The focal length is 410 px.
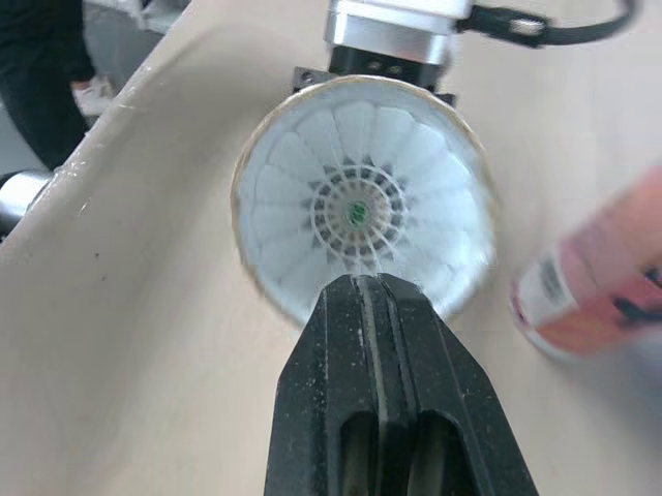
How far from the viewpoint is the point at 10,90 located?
89.9 cm

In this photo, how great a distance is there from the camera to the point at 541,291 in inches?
9.10

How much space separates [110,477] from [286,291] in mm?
134

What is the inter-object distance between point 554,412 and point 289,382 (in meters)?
0.219

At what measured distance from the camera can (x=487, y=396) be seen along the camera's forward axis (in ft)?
0.197

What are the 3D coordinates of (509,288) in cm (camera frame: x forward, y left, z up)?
(25.4, -11.1, -2.5)

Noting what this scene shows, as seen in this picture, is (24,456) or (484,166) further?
(24,456)

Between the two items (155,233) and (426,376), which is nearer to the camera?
(426,376)

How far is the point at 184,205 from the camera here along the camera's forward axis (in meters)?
0.245

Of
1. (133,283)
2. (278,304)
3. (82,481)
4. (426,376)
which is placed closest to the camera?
(426,376)

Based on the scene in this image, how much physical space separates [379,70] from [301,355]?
0.142 meters

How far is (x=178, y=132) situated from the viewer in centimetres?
26.9

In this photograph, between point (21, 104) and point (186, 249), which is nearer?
point (186, 249)

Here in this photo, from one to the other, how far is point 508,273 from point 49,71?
110.1cm

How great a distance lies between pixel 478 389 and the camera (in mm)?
61

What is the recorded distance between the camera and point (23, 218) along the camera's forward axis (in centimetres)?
22.6

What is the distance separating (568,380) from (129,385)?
0.783 ft

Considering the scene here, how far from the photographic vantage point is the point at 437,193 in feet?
0.429

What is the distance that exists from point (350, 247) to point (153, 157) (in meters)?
0.179

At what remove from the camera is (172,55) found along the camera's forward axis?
0.989 feet

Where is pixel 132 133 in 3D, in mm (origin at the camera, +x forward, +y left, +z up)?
(263, 132, 76)

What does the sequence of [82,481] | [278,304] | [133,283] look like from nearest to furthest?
[278,304] < [82,481] < [133,283]

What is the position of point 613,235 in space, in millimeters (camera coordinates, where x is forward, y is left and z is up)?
(176, -123, 6)
